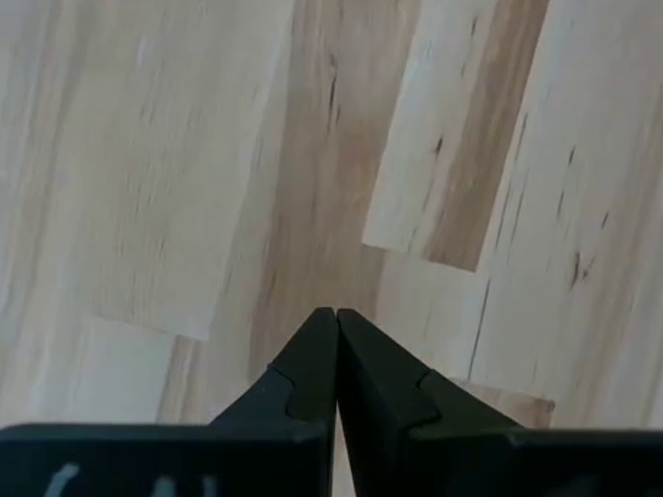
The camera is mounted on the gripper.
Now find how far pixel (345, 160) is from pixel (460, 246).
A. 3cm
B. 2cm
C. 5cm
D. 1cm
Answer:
C. 5cm
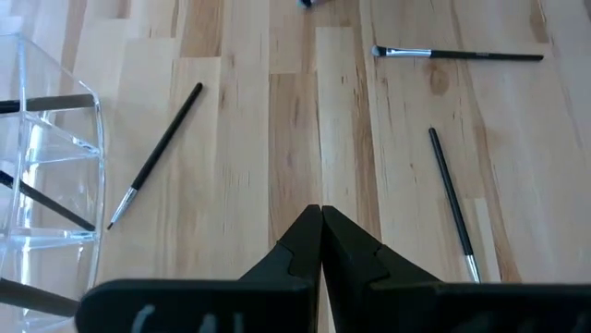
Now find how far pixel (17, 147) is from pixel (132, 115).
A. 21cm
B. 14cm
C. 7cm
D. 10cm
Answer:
D. 10cm
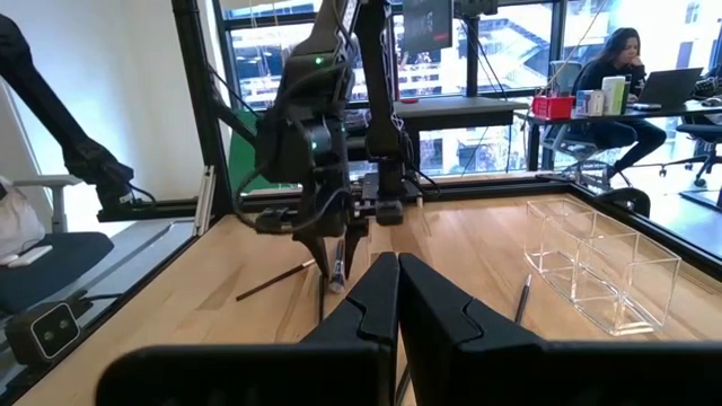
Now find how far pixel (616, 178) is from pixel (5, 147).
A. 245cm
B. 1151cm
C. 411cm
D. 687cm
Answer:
C. 411cm
